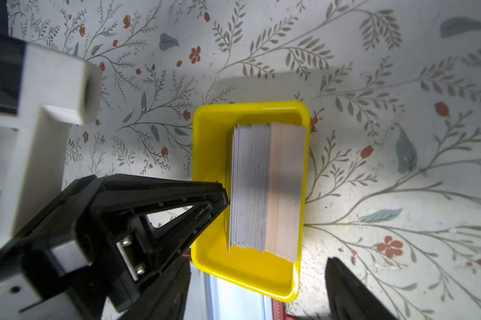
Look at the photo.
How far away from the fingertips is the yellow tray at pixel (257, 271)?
Estimated at 70 millimeters.
